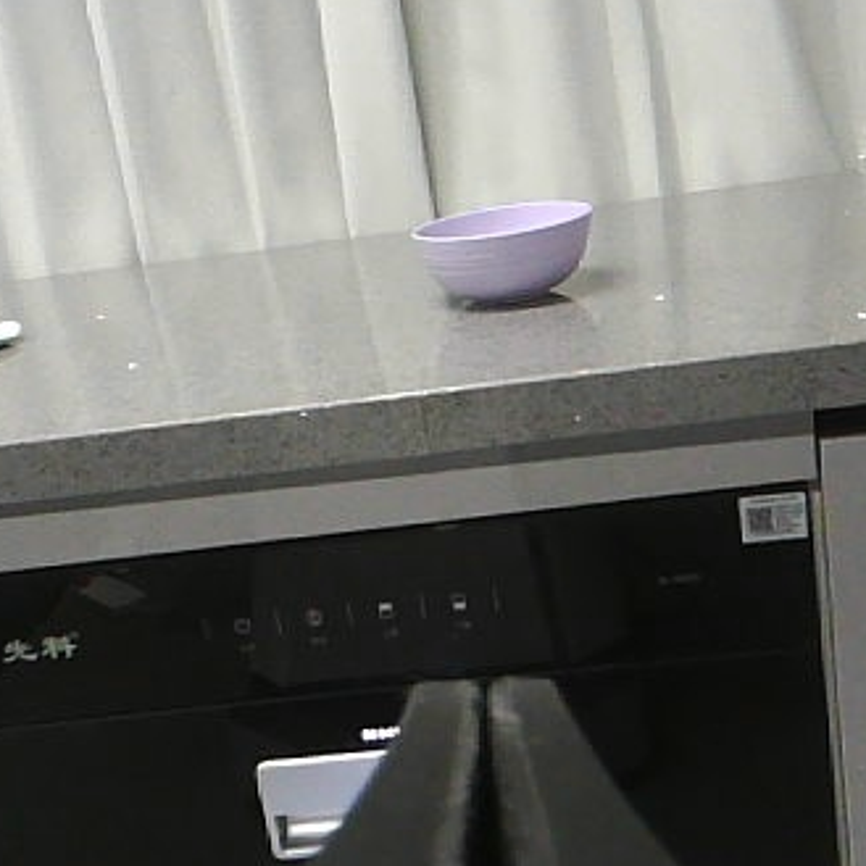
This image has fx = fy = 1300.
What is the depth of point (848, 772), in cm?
84.1
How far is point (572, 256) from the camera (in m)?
0.938
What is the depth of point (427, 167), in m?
1.367
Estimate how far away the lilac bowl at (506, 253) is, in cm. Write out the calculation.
True size ≈ 11.5 cm
Edge pixels: (426, 265), (585, 242)
Size in the image = √((585 − 426)² + (265 − 242)²) = 161 px
Depth = focal length × true size / size in the image = 1300 × 11.5 / 161 = 92.9 cm
